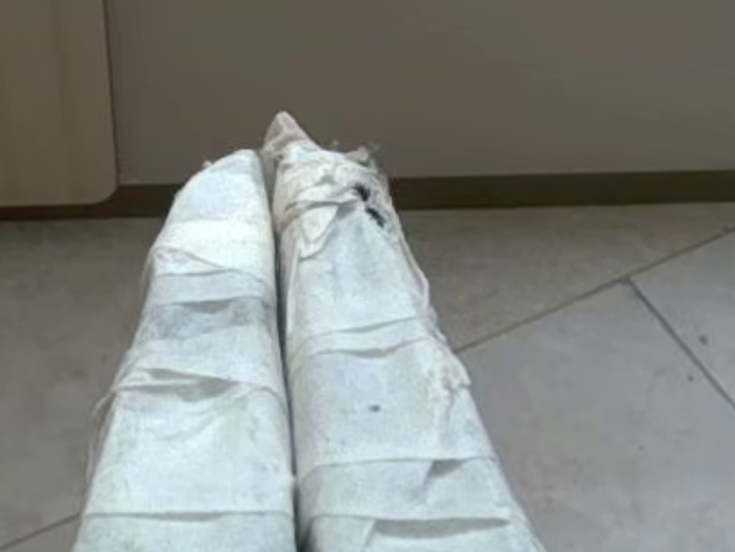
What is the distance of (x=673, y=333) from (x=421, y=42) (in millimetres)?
300

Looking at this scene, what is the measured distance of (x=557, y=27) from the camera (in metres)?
0.79

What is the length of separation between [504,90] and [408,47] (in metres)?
0.09

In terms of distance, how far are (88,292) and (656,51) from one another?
43.7 centimetres

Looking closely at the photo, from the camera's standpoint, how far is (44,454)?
77.7 cm

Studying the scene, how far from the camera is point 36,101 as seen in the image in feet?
2.46

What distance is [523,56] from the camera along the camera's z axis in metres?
0.80

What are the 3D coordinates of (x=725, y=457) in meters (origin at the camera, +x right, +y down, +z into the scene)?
(0.240, 0.124, 0.849)

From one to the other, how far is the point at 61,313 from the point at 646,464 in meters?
0.43

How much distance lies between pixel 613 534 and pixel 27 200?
471mm

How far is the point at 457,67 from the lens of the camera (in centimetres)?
80.2

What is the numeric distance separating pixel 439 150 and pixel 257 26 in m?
0.19

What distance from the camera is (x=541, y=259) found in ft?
3.04

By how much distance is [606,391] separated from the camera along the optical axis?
34.13 inches

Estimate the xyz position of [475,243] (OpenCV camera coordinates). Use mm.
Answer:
(79, -26, 928)

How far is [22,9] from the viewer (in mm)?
682

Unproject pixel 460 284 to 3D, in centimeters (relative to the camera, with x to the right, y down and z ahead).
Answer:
(6.6, 0.6, 90.5)

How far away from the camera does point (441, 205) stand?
93.9 centimetres
